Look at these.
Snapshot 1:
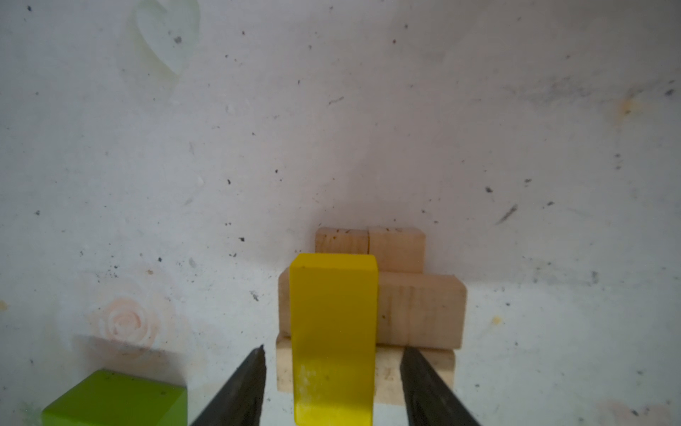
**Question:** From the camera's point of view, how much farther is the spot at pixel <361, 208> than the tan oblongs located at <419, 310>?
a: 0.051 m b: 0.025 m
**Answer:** b: 0.025 m

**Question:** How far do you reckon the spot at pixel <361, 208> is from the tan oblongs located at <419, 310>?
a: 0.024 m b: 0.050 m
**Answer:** b: 0.050 m

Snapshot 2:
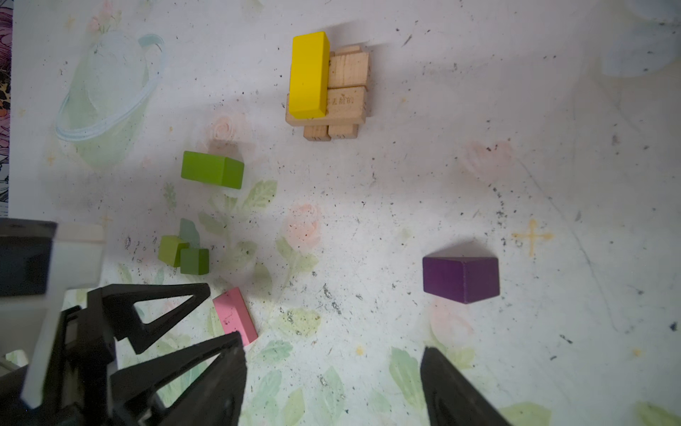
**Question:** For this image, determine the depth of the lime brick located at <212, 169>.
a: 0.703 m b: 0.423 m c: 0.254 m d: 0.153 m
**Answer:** c: 0.254 m

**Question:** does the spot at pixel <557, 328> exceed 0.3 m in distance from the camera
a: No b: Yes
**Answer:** a: No

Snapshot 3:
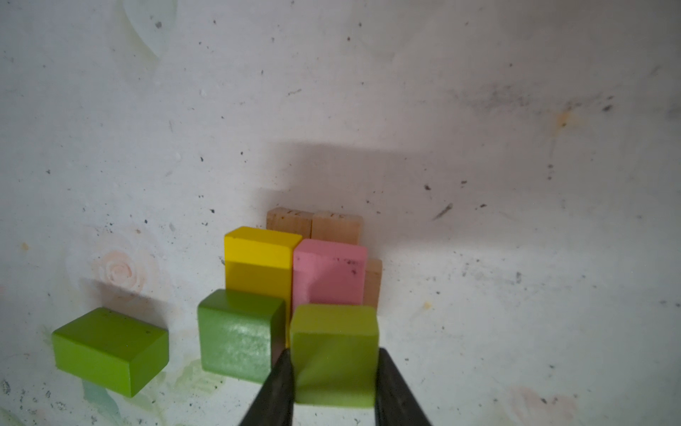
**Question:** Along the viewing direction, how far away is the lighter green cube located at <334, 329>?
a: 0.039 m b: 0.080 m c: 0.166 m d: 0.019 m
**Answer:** b: 0.080 m

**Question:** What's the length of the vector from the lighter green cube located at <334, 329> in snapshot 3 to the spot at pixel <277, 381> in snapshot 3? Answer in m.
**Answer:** 0.022 m

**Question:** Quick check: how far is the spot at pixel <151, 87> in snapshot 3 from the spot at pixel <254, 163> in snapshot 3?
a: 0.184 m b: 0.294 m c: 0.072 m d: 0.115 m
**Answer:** c: 0.072 m

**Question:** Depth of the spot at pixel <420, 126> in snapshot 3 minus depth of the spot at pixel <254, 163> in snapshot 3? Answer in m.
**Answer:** -0.020 m

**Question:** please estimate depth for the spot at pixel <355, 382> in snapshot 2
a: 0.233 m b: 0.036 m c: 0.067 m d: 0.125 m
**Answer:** a: 0.233 m

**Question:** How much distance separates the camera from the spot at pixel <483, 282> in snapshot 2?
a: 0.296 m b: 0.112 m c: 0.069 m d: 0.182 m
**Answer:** d: 0.182 m

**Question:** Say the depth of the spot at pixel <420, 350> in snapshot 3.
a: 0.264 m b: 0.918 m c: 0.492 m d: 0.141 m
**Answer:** d: 0.141 m

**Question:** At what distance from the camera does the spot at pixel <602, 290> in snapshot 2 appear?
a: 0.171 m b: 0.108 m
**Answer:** a: 0.171 m

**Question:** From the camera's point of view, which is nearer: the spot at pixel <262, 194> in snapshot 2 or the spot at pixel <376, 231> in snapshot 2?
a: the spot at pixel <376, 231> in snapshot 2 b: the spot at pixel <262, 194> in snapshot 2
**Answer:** a: the spot at pixel <376, 231> in snapshot 2

